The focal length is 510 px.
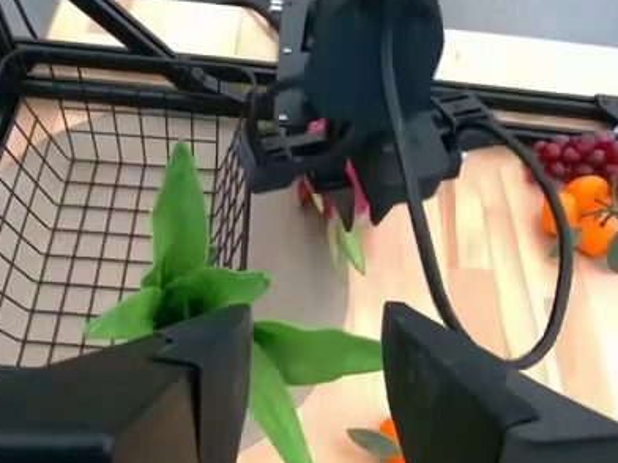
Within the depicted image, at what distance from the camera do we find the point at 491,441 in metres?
0.063

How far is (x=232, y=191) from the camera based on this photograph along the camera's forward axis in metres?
0.511

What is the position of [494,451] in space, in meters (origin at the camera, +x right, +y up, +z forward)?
(0.021, -0.026, 0.062)

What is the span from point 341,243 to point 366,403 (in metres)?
0.141

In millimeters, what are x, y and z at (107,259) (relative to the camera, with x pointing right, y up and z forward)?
(-192, -26, 468)

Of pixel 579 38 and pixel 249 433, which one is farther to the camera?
pixel 579 38

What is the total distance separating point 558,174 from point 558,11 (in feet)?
5.968

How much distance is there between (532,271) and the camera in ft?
1.777

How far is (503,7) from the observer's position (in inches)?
80.63

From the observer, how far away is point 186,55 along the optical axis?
1.903 feet

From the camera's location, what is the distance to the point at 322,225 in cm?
52.9

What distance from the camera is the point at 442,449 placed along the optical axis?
0.250 ft

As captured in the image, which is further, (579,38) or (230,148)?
(579,38)

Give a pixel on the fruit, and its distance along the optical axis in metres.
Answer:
(355, 248), 0.454 metres

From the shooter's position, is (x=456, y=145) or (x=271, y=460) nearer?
(x=456, y=145)

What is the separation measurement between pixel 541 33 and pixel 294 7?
166.3cm

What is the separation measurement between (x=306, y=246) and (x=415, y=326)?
1.374ft

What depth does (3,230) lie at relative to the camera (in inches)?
18.33
